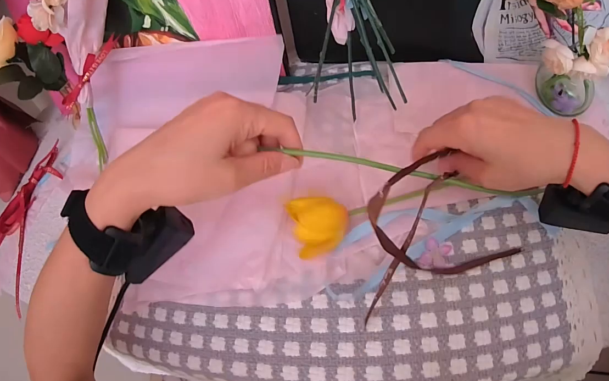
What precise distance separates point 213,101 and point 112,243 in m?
0.109

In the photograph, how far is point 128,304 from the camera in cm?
28.3

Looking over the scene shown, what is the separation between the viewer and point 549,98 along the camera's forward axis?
296mm

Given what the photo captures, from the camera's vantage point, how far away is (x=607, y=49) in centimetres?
19.5

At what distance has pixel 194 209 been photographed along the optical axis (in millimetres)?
300

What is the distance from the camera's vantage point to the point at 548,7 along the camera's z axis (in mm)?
210

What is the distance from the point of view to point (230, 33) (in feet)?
1.139

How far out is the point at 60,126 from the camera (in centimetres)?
47.8

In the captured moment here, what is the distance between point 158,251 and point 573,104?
43.5 cm

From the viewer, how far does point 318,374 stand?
229 millimetres

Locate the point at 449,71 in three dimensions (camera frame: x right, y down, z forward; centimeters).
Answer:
(16.3, -13.4, 34.1)

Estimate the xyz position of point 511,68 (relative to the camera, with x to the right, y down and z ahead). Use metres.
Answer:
(0.255, -0.149, 0.341)

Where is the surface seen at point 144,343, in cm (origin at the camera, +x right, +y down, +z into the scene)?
(-15.1, 14.1, 26.3)

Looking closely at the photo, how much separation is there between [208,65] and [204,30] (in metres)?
0.046

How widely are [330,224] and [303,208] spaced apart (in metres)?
0.025

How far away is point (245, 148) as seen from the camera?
22.1cm
